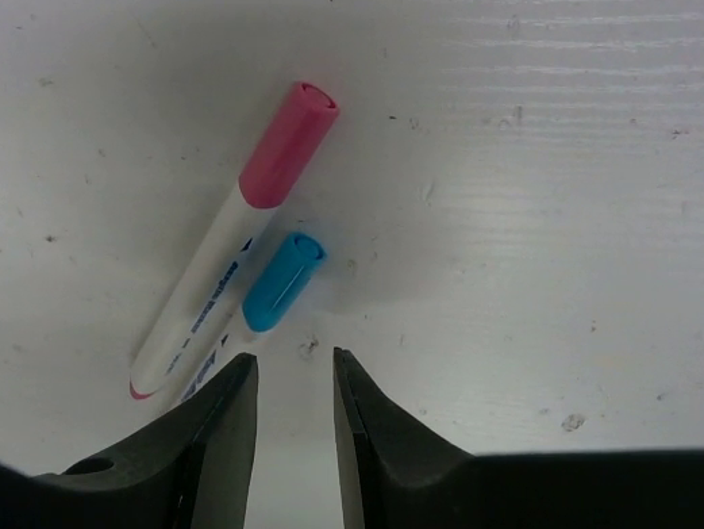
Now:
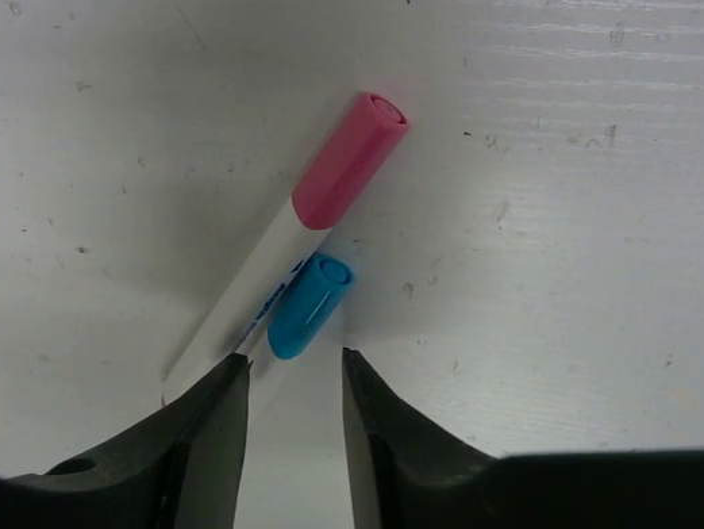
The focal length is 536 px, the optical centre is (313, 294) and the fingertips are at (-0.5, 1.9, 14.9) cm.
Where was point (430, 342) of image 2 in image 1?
[376, 317]
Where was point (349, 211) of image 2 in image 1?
[291, 192]
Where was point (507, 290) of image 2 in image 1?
[441, 263]
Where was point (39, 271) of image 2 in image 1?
[11, 261]
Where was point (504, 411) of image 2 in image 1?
[451, 383]
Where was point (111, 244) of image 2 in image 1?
[77, 232]
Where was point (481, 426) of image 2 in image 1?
[432, 399]
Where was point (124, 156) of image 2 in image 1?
[87, 147]
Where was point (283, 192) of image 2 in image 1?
[231, 176]
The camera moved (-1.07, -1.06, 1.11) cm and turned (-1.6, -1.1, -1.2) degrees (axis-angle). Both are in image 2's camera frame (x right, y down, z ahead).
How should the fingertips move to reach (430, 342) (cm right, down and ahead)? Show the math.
Same point in image 1: (376, 317)
Lens distortion: small
Corrected for the turn = (376, 317) rotated by (1.6, 1.1, 1.2) degrees = (386, 303)
Parallax in x = 386 - 430 = -44 px
Pixels from centre = 386 - 313 = 73 px
Depth = (focal length * move right - pixels from centre * move ahead) / parallax = (536 * (-1.07) - 73 * 1.11) / (-44) = (-573.52 - 81.03) / (-44) = -654.55 / (-44) = 14.9 cm
Right of the camera = (x - centre x) * depth / focal length = (430 - 313) * 14.9 / 536 = 3.3 cm
Down from the camera = (y - centre y) * depth / focal length = (342 - 294) * 14.9 / 536 = 1.3 cm
Offset = (right, down, depth) - fingertips = (3.3, 1.3, 14.9) - (-0.5, 1.9, 14.9) = (3.8, -0.6, 0.0) cm
Between the fingers? maybe
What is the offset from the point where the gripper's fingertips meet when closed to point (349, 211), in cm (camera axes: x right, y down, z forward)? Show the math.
Same point in image 1: (291, 192)
Lens distortion: small
Corrected for the turn = (291, 192) rotated by (1.6, 1.1, 1.2) degrees = (304, 176)
Parallax in x = 304 - 349 = -45 px
Pixels from centre = 304 - 313 = -9 px
Depth = (focal length * move right - pixels from centre * move ahead) / parallax = (536 * (-1.07) - (-9) * 1.11) / (-45) = (-573.52 - (-9.99)) / (-45) = -563.53 / (-45) = 12.5 cm
Right of the camera = (x - centre x) * depth / focal length = (349 - 313) * 12.5 / 536 = 0.8 cm
Down from the camera = (y - centre y) * depth / focal length = (211 - 294) * 12.5 / 536 = -1.9 cm
Offset = (right, down, depth) - fingertips = (0.8, -1.9, 12.5) - (-0.5, 1.9, 14.9) = (1.3, -3.8, -2.4) cm
Between the fingers? no
